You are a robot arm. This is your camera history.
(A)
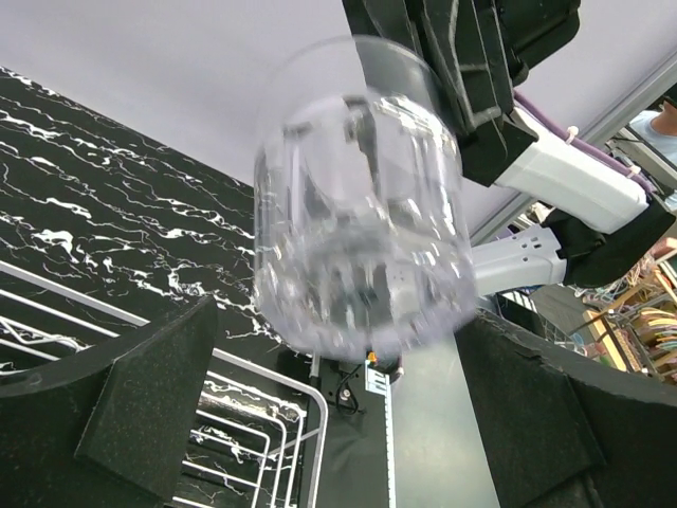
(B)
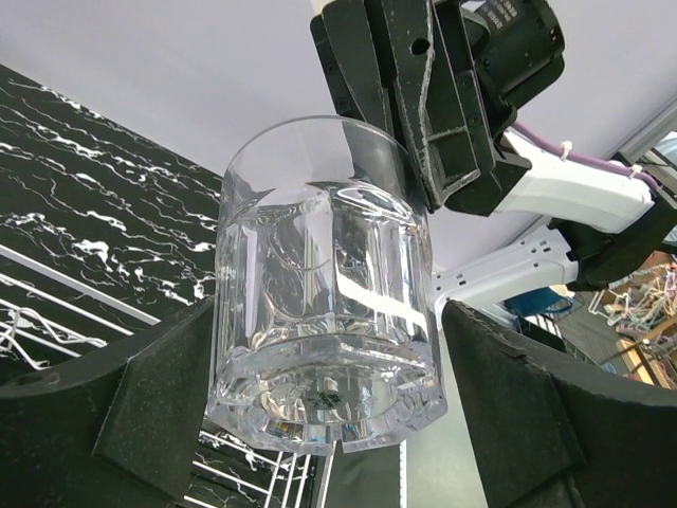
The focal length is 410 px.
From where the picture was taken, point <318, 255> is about 11.3 cm away.
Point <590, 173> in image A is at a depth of 38.1 cm.
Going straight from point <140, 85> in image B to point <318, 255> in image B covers 72.7 cm.
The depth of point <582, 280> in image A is 48.2 cm.
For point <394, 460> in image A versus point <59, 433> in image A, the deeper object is point <394, 460> in image A.
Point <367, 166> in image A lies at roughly 11.4 cm from the camera.
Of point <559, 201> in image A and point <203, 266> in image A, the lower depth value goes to point <559, 201> in image A.
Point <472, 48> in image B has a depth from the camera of 25.6 cm.
